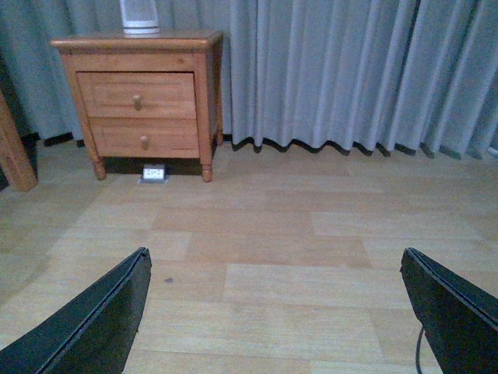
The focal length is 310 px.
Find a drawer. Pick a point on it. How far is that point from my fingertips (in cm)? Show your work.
Where the fingertips would meet: pixel (273, 260), depth ≈ 10.0 cm
Drawer: pixel (132, 95), depth ≈ 98.8 cm
Forward = object depth - fingertip depth = 98.8 - 10.0 = 88.8 cm
Right of the fingertips ≈ -38.1 cm
Down from the fingertips ≈ -32.7 cm
Distance = √(forward² + right² + down²) = √(88.8² + (-38.1)² + (-32.7)²) = 102.0 cm
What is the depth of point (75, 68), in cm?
95.1
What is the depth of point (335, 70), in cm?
119.7
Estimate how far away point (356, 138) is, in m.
1.377
